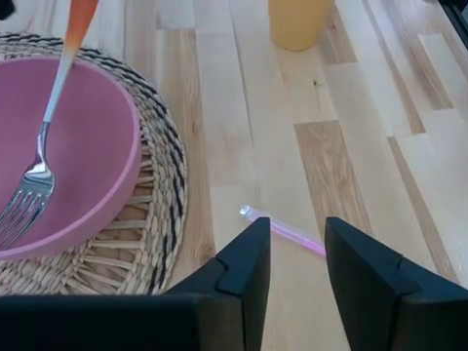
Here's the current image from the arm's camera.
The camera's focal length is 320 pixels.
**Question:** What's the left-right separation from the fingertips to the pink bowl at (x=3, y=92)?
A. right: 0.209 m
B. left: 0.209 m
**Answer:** B.

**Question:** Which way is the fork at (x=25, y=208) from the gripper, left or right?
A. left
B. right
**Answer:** A.

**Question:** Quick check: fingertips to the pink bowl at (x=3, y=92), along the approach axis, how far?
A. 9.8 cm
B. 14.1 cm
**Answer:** B.

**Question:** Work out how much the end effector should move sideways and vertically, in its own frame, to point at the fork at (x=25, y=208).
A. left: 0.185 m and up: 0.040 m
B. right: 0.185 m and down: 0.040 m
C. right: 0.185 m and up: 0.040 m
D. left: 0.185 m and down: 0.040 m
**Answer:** D.

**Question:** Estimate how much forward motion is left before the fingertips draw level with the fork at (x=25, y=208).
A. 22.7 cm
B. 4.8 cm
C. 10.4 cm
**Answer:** C.

